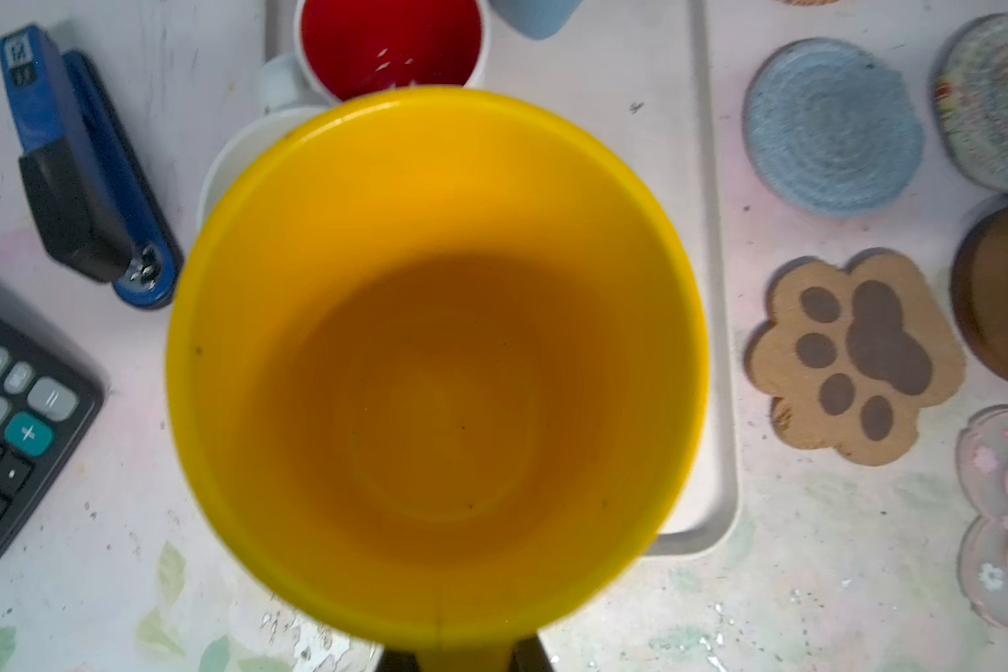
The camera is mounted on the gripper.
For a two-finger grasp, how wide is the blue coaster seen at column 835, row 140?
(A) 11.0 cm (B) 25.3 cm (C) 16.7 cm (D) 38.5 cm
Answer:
(A) 11.0 cm
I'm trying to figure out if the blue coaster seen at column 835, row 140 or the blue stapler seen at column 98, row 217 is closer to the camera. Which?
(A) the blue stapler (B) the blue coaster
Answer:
(A) the blue stapler
